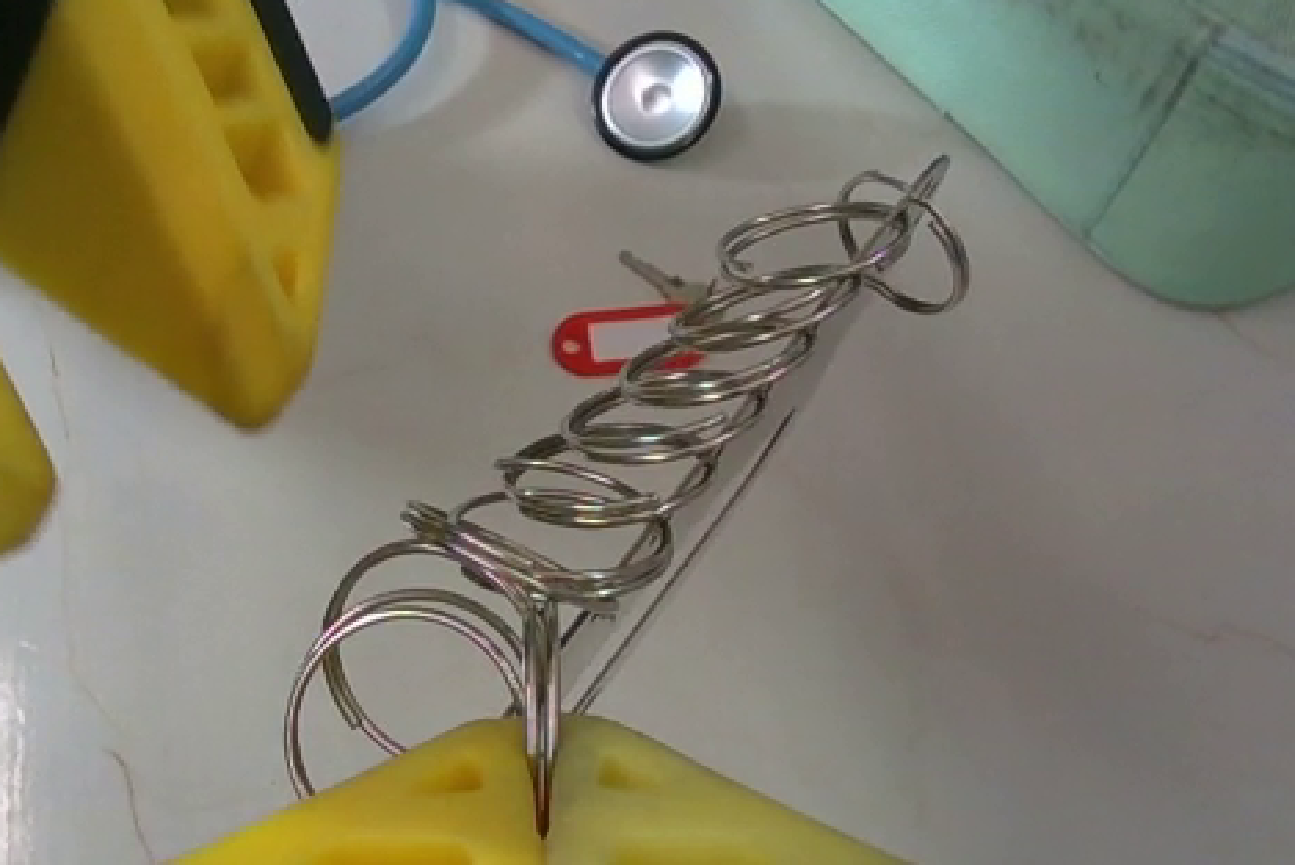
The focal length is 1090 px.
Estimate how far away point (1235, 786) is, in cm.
26.9
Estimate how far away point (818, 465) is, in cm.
31.6
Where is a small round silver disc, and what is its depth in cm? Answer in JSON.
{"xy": [658, 87], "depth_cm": 37.8}
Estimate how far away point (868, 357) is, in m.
0.337
